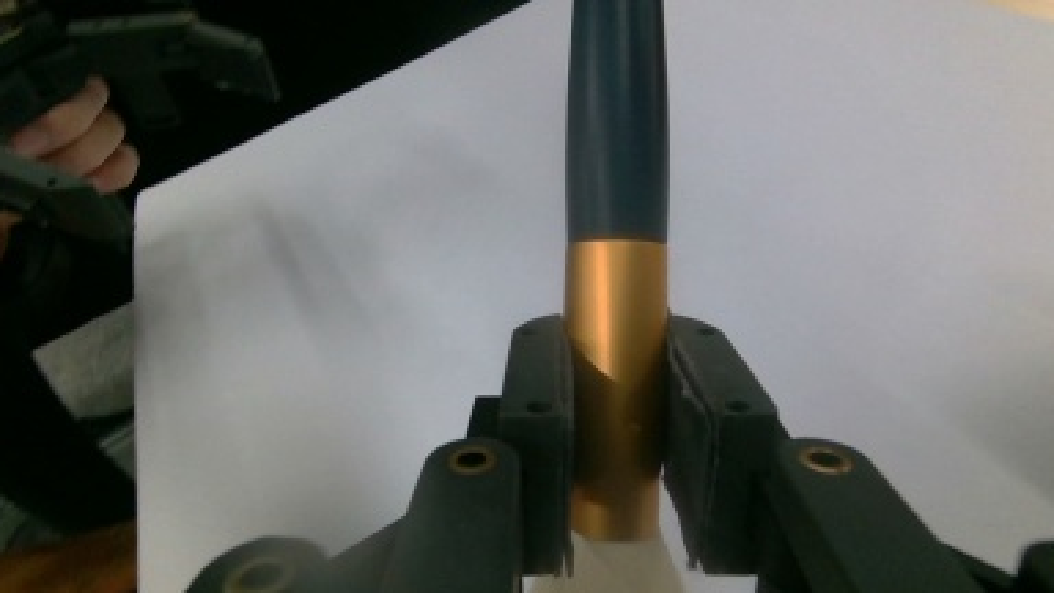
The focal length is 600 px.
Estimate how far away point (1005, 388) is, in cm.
19.3
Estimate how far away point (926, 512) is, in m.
0.18
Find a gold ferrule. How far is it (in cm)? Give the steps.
Pixel: (613, 295)
Opposite edges: (616, 240), (616, 539)
Apparent size = 539 - 240 = 299 px
Actual size ≈ 4.2 cm
Distance from the camera = focal length * actual size / apparent size = 600 * 4.2 / 299 = 8.4 cm
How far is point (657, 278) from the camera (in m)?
0.08
